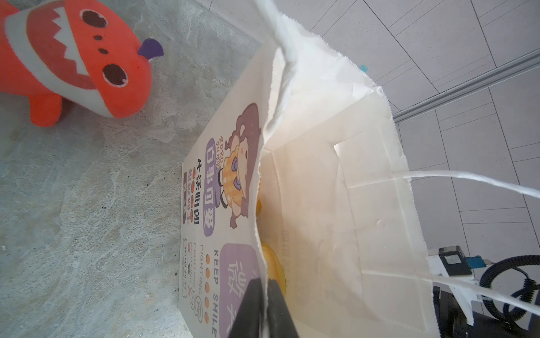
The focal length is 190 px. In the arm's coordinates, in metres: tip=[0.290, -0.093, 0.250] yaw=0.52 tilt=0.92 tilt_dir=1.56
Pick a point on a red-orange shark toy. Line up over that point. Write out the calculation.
Red-orange shark toy: at (74, 54)
Spot straight below the gripper: (231, 272)
Offset right in the image ~ -0.133 m
Offset up in the image ~ 0.190 m
Image right, in the arm's axes = (cos(yaw), sin(yaw)) = (cos(0.52), sin(0.52)) = (0.868, 0.497)
Image up, in the arm's axes = (-sin(yaw), cos(yaw)) = (-0.497, 0.868)
Move = offset right * image right + offset up * image up = -0.133 * (0.868, 0.497) + 0.190 * (-0.497, 0.868) = (-0.210, 0.099) m
Target = tip + move = (0.290, -0.093) + (-0.210, 0.099) = (0.080, 0.006) m
Length of the move = sqrt((-0.210)**2 + 0.099**2) = 0.232 m
Lined up before the move (within 0.02 m)? 0.232 >= 0.02, so no
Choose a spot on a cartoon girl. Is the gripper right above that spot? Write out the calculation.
Cartoon girl: at (235, 175)
Spot straight below the gripper: (231, 272)
Offset right in the image ~ -0.005 m, after correcting for the viewing angle (in raw pixels, the point is right of the landing spot)
Offset up in the image ~ 0.057 m
Image right, in the arm's axes = (cos(yaw), sin(yaw)) = (cos(0.52), sin(0.52)) = (0.868, 0.497)
Image up, in the arm's axes = (-sin(yaw), cos(yaw)) = (-0.497, 0.868)
Move = offset right * image right + offset up * image up = -0.005 * (0.868, 0.497) + 0.057 * (-0.497, 0.868) = (-0.033, 0.047) m
Target = tip + move = (0.290, -0.093) + (-0.033, 0.047) = (0.257, -0.046) m
Length of the move = sqrt((-0.033)**2 + 0.047**2) = 0.057 m
Lined up (within 0.02 m)? 0.057 >= 0.02, so no
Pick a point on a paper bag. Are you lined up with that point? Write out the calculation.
Paper bag: at (338, 226)
Spot straight below the gripper: (231, 272)
Offset right in the image ~ 0.145 m
Offset up in the image ~ 0.030 m
Image right, in the arm's axes = (cos(yaw), sin(yaw)) = (cos(0.52), sin(0.52)) = (0.868, 0.497)
Image up, in the arm's axes = (-sin(yaw), cos(yaw)) = (-0.497, 0.868)
Move = offset right * image right + offset up * image up = 0.145 * (0.868, 0.497) + 0.030 * (-0.497, 0.868) = (0.111, 0.098) m
Target = tip + move = (0.290, -0.093) + (0.111, 0.098) = (0.401, 0.005) m
Length of the move = sqrt(0.111**2 + 0.098**2) = 0.148 m
Lined up (within 0.02 m)? 0.148 >= 0.02, so no
